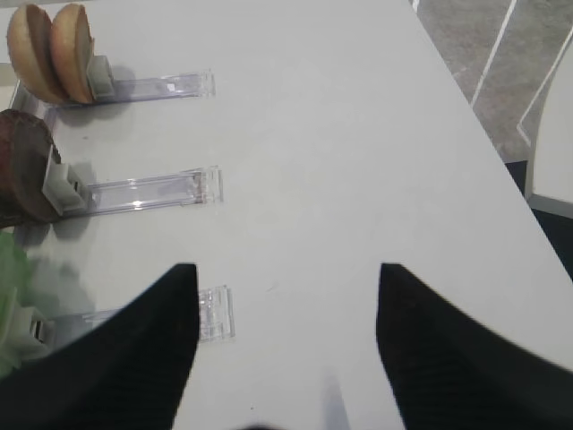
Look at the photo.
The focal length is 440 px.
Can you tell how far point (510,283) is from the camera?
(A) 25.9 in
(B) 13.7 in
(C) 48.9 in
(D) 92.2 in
B
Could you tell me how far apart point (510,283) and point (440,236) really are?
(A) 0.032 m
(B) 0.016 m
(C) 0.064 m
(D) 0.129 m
C
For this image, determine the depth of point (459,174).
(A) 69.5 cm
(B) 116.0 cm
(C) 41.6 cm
C
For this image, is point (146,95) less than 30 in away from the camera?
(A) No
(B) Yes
B
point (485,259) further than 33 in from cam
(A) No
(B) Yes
A
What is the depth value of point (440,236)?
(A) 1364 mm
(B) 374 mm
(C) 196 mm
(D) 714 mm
B
